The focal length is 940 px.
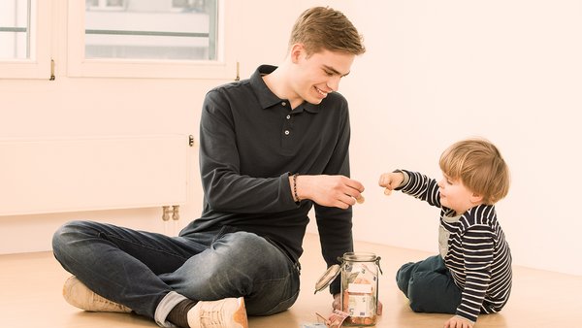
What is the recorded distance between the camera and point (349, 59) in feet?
7.42

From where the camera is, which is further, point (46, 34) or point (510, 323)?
point (46, 34)

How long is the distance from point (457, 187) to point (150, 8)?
175 cm

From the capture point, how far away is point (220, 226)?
2354mm

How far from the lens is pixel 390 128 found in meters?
3.63

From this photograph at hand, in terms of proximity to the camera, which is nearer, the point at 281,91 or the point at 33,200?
the point at 281,91

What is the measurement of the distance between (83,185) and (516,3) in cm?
164

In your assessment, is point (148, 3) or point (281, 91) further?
point (148, 3)

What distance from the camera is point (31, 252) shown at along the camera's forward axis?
11.1 feet

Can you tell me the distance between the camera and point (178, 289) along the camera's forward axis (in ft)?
7.41

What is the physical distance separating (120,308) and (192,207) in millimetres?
1401

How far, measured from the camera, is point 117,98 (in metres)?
3.54

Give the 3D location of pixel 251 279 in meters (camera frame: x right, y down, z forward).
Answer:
(-0.09, 0.27, 2.20)

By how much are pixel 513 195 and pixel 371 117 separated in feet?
2.20

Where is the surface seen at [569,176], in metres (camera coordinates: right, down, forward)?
(0.93, 0.04, 3.15)

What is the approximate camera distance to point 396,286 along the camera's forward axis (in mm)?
2801

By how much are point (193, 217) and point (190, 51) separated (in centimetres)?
66

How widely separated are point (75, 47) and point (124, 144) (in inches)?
15.5

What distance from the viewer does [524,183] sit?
3.26 meters

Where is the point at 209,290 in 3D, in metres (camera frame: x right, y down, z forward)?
(-0.19, 0.30, 2.20)

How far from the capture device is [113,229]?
232 cm
